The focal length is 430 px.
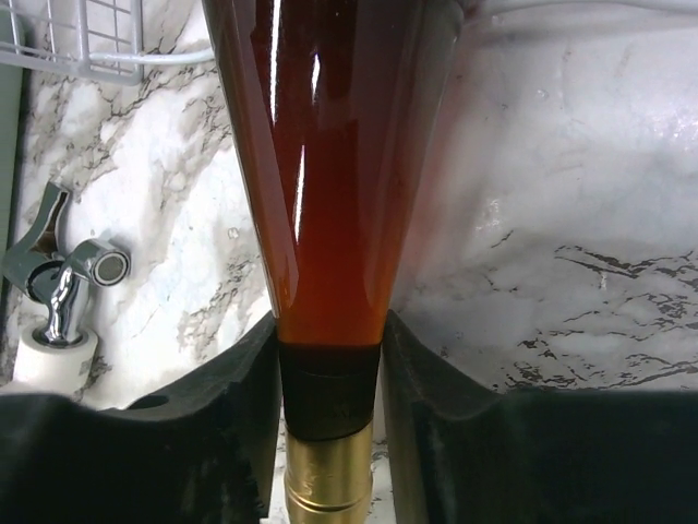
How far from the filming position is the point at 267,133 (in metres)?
0.09

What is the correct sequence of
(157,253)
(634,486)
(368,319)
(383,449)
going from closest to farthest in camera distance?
(634,486) → (368,319) → (383,449) → (157,253)

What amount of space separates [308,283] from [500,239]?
6.2 cm

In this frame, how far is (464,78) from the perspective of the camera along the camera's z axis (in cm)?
12.7

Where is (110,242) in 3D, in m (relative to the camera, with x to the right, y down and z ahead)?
(-0.135, -0.012, 0.236)

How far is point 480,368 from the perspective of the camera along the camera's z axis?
13.9 centimetres

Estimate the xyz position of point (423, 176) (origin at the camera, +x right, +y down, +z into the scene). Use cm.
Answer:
(2.3, -2.9, 13.9)

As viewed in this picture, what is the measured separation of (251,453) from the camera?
0.296 ft

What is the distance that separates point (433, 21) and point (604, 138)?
57 mm

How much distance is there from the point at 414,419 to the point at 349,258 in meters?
0.05

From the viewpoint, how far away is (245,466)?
85 millimetres

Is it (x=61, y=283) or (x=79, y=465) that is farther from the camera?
(x=61, y=283)

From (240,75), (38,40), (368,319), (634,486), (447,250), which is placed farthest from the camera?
(38,40)

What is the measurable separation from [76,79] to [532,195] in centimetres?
24.1

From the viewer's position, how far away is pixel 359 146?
9.1 centimetres

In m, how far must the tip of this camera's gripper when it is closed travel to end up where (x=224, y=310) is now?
0.07

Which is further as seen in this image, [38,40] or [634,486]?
[38,40]

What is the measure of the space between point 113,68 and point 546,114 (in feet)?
0.61

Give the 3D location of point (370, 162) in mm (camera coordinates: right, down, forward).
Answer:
(4, -22, 93)

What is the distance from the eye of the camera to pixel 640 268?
112 mm

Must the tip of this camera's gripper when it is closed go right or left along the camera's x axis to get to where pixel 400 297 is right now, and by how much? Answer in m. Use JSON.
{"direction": "right", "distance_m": 0.023}

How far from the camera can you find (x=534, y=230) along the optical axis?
12.4cm

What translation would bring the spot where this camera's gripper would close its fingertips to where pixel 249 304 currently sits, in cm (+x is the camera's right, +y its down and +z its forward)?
(-3.9, -0.2, 3.9)

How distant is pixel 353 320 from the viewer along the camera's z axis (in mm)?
110

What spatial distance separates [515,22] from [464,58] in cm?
1.6

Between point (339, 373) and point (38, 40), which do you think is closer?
point (339, 373)

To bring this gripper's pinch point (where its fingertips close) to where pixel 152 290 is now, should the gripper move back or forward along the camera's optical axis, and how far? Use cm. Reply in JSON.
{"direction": "forward", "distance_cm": 7.4}
